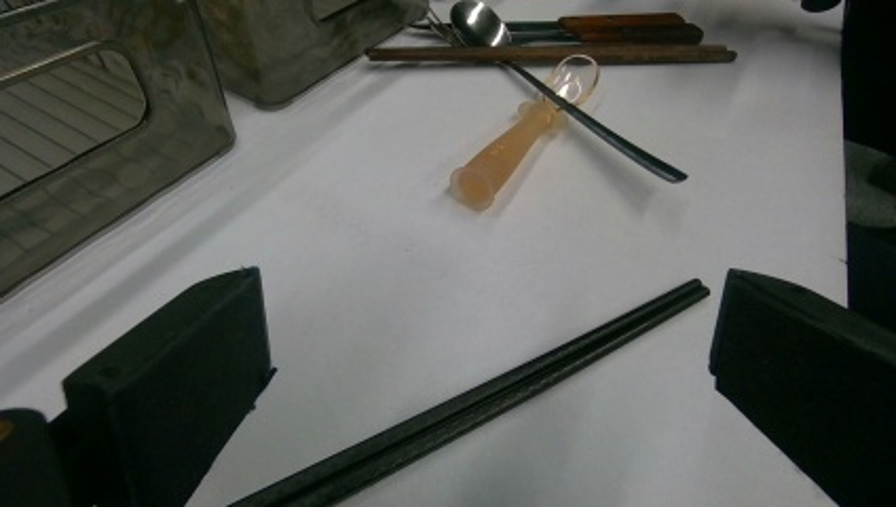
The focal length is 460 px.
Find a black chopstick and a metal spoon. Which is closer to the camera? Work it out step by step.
Black chopstick: pixel (356, 467), depth ≈ 12.8 cm
Metal spoon: pixel (480, 30), depth ≈ 27.6 cm
Depths: 12.8 < 27.6
Closer: black chopstick
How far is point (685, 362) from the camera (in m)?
0.162
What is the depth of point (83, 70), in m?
0.229
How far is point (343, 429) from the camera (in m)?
0.135
